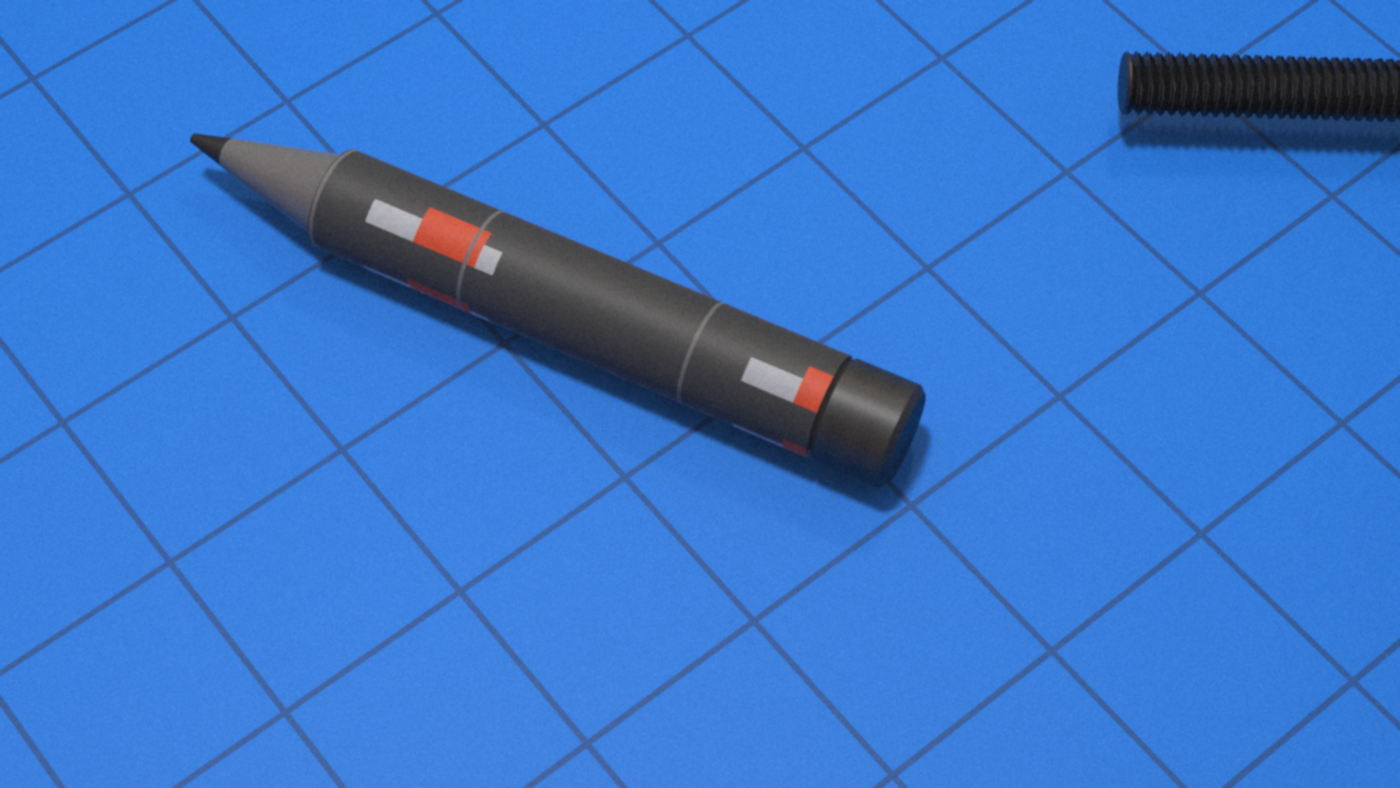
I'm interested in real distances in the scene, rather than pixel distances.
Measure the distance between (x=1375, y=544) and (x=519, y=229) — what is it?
129 millimetres

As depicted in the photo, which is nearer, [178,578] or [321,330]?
[178,578]

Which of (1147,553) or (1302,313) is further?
(1302,313)

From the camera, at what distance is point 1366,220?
1.157 feet

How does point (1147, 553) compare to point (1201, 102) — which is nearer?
point (1147, 553)

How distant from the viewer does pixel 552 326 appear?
0.329 meters

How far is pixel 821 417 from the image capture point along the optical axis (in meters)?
0.318

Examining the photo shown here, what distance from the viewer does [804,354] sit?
0.321 meters

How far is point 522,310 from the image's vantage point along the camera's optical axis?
0.330m

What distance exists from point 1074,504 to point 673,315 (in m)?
0.063

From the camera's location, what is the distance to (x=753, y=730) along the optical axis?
309 millimetres

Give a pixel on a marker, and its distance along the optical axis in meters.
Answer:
(589, 305), 0.326 meters

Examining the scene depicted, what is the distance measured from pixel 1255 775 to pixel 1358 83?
11.1 centimetres

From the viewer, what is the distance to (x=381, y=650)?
0.314 metres

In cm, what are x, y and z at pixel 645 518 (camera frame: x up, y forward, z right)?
(-1.8, 32.5, -0.8)

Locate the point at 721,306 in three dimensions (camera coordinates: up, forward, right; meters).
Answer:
(0.012, 0.327, 0.003)

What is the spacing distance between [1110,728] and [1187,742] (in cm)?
1.0

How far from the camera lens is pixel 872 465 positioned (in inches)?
12.51
